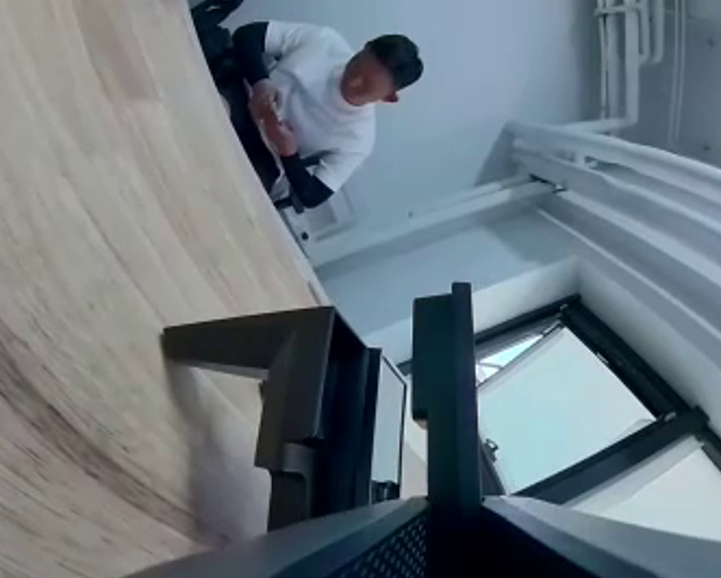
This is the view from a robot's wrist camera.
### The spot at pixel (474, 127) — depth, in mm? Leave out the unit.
2135

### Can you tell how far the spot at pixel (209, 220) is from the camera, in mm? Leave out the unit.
266

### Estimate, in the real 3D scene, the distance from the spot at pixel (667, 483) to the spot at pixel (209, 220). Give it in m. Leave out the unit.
1.430

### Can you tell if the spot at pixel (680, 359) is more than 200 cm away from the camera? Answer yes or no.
No.

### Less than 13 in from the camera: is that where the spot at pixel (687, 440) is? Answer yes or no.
No.

